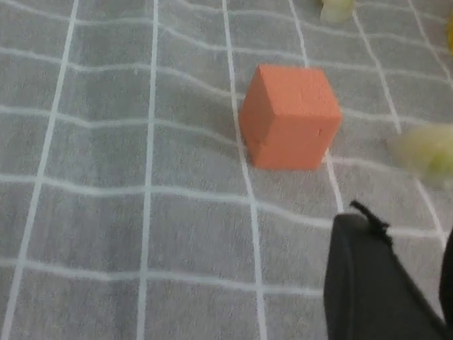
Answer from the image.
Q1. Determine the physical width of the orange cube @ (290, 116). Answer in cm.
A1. 5.1

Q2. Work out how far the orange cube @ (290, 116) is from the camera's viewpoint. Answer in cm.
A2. 27.7

